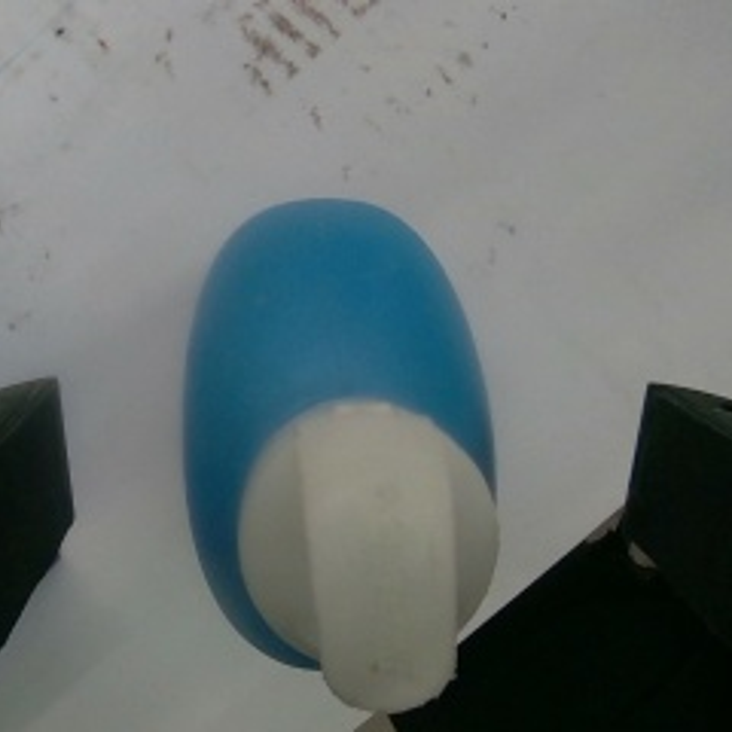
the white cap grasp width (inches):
1.2
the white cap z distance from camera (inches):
2.9
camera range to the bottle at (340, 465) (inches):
3.1
